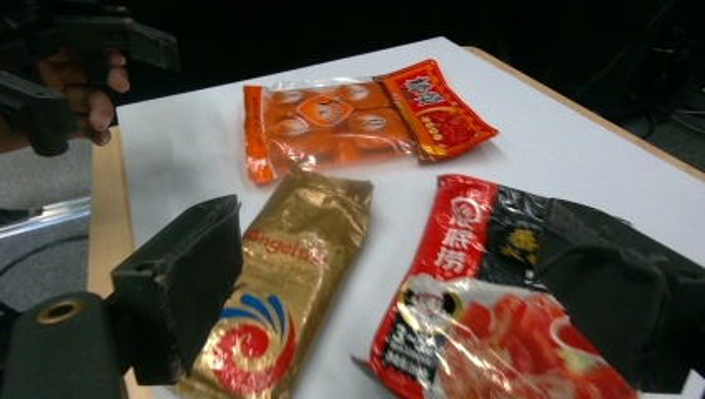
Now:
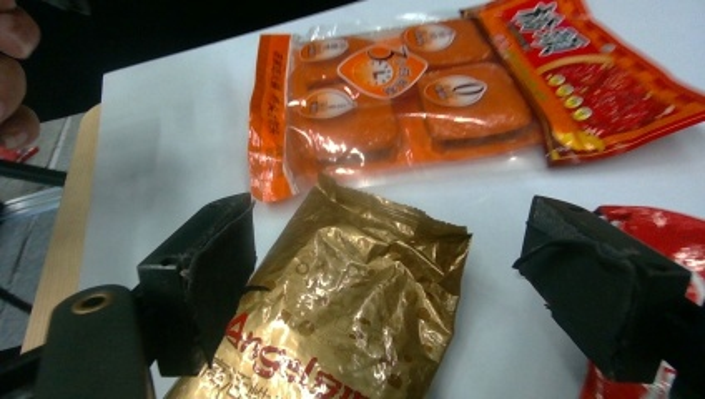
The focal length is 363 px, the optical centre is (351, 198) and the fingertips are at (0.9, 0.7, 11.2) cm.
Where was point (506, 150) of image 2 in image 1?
[396, 154]
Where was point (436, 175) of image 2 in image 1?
[358, 168]
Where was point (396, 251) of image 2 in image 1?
[337, 199]
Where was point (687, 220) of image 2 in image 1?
[474, 180]
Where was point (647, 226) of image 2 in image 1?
[455, 182]
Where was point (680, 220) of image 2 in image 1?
[471, 179]
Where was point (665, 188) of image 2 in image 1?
[475, 172]
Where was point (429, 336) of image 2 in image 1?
[355, 237]
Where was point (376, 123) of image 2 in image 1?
[322, 140]
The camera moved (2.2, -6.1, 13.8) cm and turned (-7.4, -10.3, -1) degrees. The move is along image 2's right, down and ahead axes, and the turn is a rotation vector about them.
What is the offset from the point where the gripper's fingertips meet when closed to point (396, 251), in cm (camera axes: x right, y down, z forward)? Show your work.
Same point in image 1: (337, 199)
Lens distortion: small
Without the rotation = (337, 199) rotated by (7.4, 10.3, 1) degrees = (403, 152)
Parallax in y = 152 - 251 = -99 px
Pixels from centre = 152 - 198 = -46 px
Depth = (focal length · move down - pixels from centre · move ahead) / parallax = (363 · (-6.1) - (-46) · 13.8) / (-99) = (-2214.3 - (-634.8)) / (-99) = -1579.5 / (-99) = 16.0 cm
Right of the camera = (x - centre x) · depth / focal length = (396 - 351) · 16.0 / 363 = 2.0 cm
Down from the camera = (y - centre y) · depth / focal length = (251 - 198) · 16.0 / 363 = 2.3 cm
From the fingertips = (right, down, depth) - fingertips = (2.0, 2.3, 16.0) - (0.9, 0.7, 11.2) = (1.1, 1.6, 4.8) cm
Is that point where the fingertips would close? no
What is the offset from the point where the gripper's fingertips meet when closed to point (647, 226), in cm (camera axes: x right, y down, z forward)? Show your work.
Same point in image 1: (455, 182)
Lens distortion: small
Without the rotation = (455, 182) rotated by (7.4, 10.3, 1) degrees = (533, 134)
Parallax in x = 533 - 647 = -114 px
Pixels from centre = 533 - 351 = 182 px
Depth = (focal length · move right - pixels from centre · move ahead) / parallax = (363 · 2.2 - 182 · 13.8) / (-114) = (798.6 - 2511.6) / (-114) = -1713 / (-114) = 15.0 cm
Right of the camera ≈ 12.4 cm
Down from the camera ≈ 1.2 cm
From the fingertips = (right, down, depth) - fingertips = (12.4, 1.2, 15.0) - (0.9, 0.7, 11.2) = (11.5, 0.5, 3.8) cm
Is that point where the fingertips would close? no
